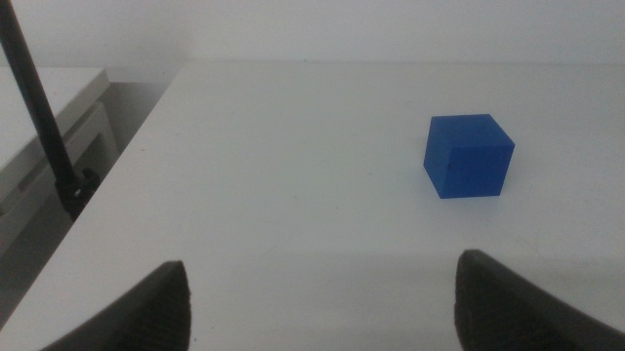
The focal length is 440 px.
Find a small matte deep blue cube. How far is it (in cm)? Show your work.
Location: (468, 157)
Endpoints: (425, 156), (511, 156)
Apparent size = 511 − 425 = 86 px
Physical size ≈ 7.2 cm
Distance from the camera = focal length × physical size ÷ apparent size = 440 × 7.2 ÷ 86 = 36.8 cm
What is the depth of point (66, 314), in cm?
27.8
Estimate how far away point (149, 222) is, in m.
0.348
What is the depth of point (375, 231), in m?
0.336
